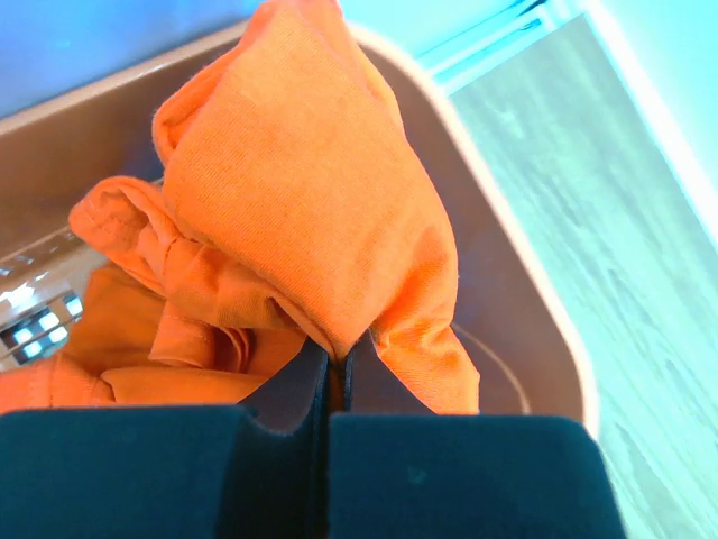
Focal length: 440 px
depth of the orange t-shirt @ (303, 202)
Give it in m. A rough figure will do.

about 0.11 m

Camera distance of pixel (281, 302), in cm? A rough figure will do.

about 11 cm

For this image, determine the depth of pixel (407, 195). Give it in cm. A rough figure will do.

about 12 cm

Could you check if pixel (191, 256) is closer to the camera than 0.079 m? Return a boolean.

false

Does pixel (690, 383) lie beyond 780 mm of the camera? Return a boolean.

false

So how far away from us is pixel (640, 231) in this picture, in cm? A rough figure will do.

about 46 cm

